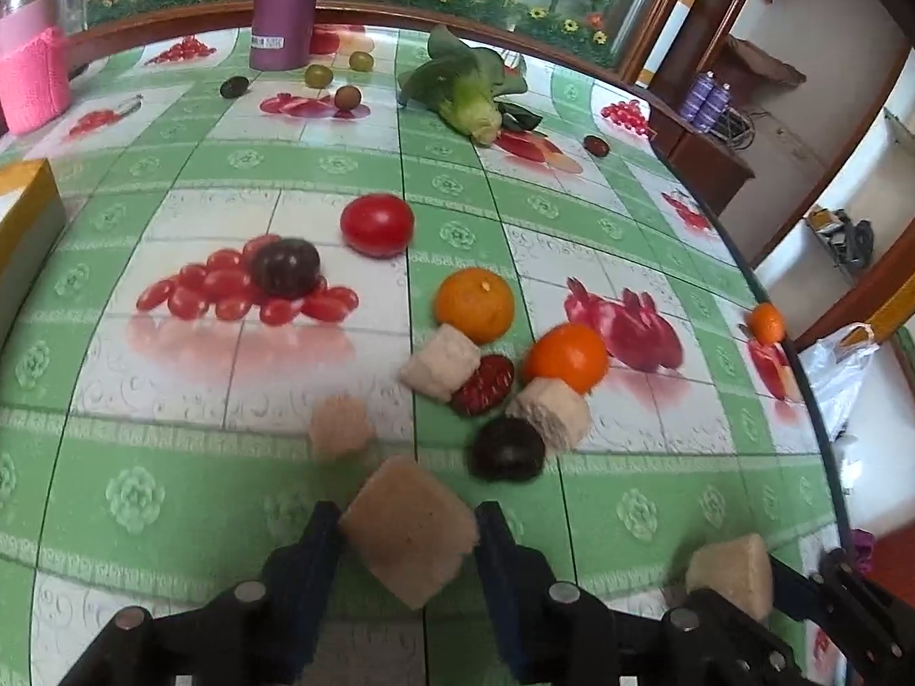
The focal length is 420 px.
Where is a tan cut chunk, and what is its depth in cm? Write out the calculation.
Location: (409, 526)
Endpoints: (362, 488), (456, 573)
Apparent span = √((456 − 362)² + (573 − 488)²) = 127 px
Physical span ≈ 3.5 cm
Depth = focal length × physical span / apparent span = 420 × 3.5 / 127 = 11.6 cm
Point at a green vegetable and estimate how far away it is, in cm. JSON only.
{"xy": [462, 79], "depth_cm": 24.7}
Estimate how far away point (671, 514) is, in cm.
15.4
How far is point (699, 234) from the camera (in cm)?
31.1
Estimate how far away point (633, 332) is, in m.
0.204
